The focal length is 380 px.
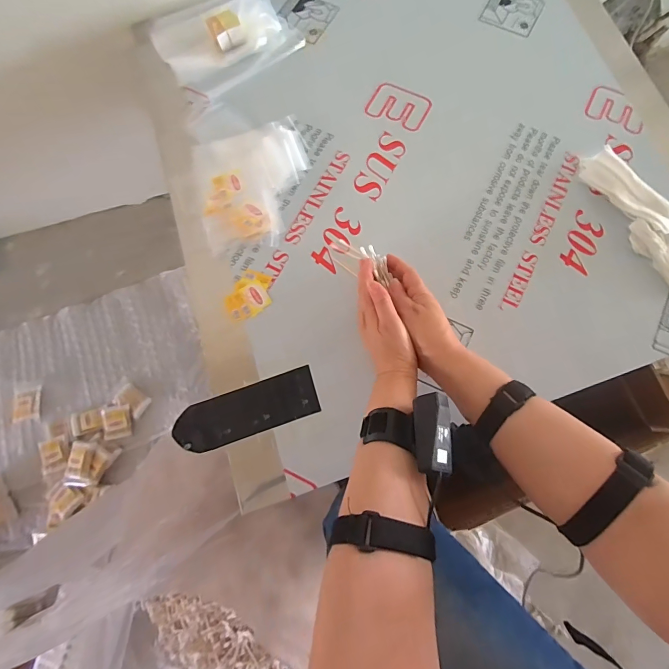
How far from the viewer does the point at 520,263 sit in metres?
0.499

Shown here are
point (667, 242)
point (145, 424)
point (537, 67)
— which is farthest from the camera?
point (145, 424)

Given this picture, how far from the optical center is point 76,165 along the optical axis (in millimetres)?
954

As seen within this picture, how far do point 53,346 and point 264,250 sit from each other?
766mm

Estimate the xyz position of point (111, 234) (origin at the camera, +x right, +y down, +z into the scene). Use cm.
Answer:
(-58.9, -27.9, 106.5)

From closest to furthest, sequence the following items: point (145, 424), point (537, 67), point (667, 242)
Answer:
1. point (667, 242)
2. point (537, 67)
3. point (145, 424)

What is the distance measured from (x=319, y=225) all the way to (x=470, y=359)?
0.282 meters

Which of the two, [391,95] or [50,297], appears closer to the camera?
[391,95]

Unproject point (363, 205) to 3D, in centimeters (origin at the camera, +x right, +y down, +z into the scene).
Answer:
(4.5, -19.3, 53.8)

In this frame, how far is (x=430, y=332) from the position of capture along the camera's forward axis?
0.419m

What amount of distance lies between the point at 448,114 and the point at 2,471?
118.4 cm

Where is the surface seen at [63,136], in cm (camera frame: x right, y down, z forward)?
(-61.0, -46.0, 89.3)

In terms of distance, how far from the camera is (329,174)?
548 mm

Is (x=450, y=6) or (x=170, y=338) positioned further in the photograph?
(x=170, y=338)

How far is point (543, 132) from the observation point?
52.3cm

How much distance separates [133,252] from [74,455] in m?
0.496

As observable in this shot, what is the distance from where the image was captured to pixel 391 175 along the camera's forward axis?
540 mm

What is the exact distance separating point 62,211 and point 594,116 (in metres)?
1.220

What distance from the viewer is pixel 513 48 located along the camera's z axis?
555mm

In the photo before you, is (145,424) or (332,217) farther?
(145,424)

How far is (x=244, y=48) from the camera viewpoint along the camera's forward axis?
588 millimetres

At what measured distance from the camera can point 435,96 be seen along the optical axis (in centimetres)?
55.2

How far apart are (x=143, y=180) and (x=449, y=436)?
1.014 meters
